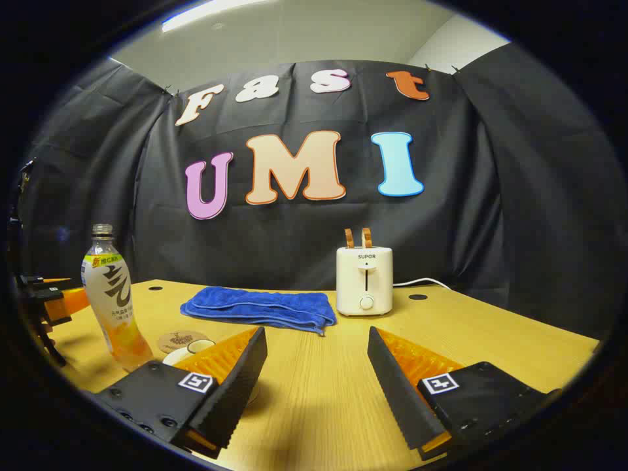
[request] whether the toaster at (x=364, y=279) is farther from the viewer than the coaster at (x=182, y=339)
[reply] yes
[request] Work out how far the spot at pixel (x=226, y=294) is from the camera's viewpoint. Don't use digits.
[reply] forty-seven centimetres
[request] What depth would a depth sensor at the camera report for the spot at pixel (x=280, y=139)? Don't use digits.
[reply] eighty-one centimetres
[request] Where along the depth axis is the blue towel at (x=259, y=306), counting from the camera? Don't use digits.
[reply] forty-one centimetres
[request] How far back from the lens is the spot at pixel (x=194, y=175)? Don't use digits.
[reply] eighty-four centimetres
